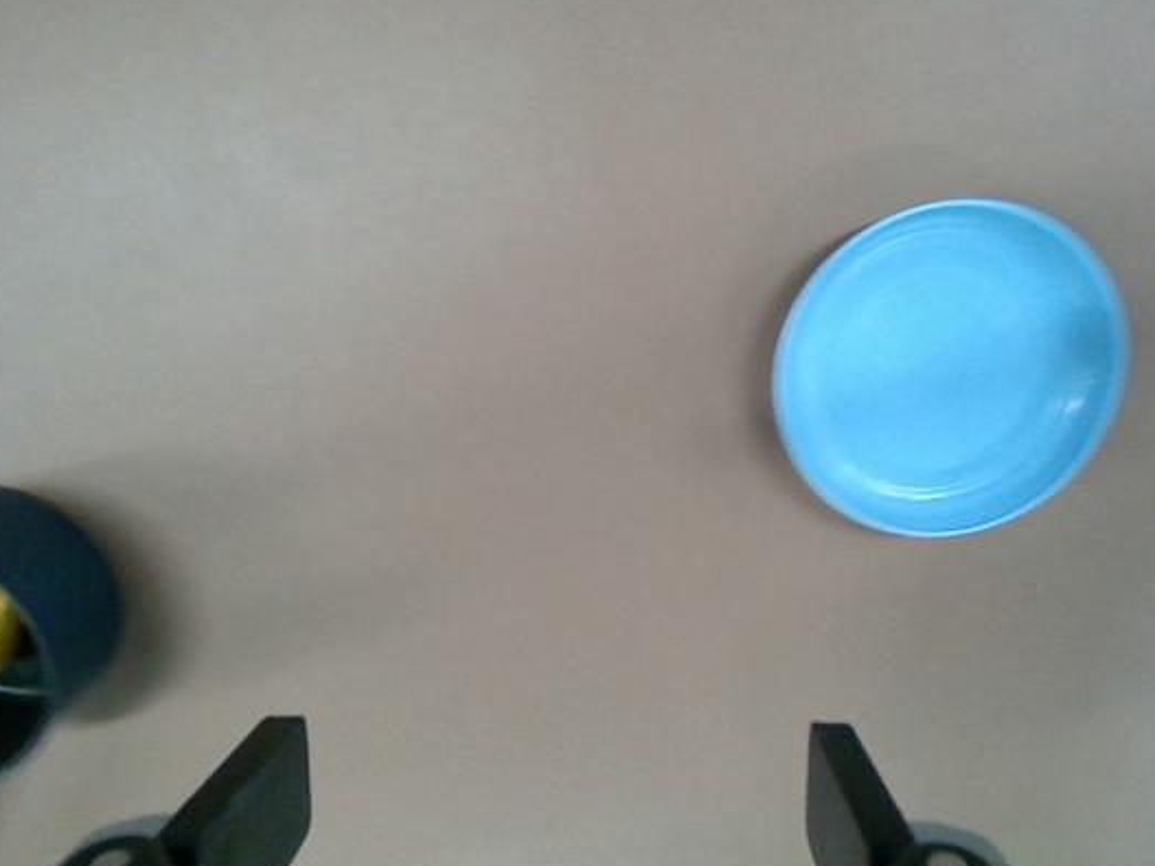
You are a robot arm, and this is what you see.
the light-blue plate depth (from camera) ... 502 millimetres
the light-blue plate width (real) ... 203 millimetres
